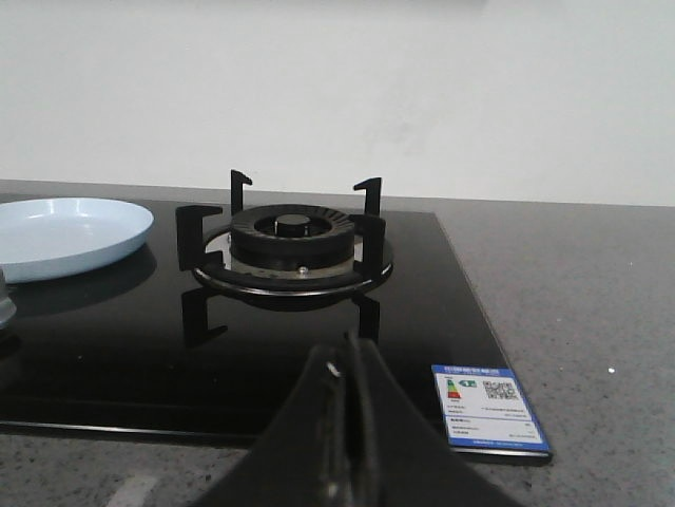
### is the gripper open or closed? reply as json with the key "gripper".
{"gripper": "closed"}

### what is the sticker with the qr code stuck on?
the sticker is on the front right corner of the black glass cooktop.

### Work out how far the bare burner seen at (290, 244) is from the camera's viewpoint.
16.1 inches.

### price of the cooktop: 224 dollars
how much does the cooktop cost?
224 dollars

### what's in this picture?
a black glass gas cooktop with a burner and an energy label sits on a speckled counter, with a pale round dish on the left and a dark gripper at the bottom.

